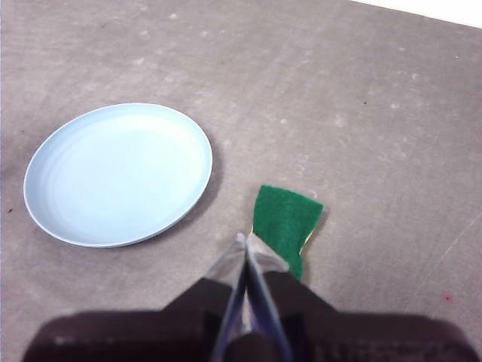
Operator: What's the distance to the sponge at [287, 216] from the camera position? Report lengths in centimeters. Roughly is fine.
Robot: 33 centimeters
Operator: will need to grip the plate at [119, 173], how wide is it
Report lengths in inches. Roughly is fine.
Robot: 8 inches
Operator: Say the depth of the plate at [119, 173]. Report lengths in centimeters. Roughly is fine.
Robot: 40 centimeters
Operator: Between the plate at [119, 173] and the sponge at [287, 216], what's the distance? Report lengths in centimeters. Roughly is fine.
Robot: 21 centimeters
